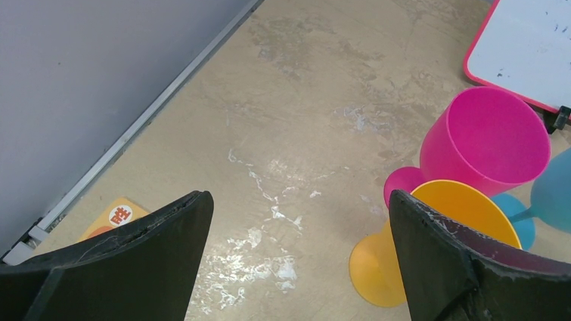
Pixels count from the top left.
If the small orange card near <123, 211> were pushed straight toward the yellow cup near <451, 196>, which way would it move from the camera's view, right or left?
right
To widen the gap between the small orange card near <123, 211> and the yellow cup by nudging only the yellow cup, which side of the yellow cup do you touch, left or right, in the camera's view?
left
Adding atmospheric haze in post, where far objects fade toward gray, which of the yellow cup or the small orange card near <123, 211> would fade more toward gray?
the small orange card
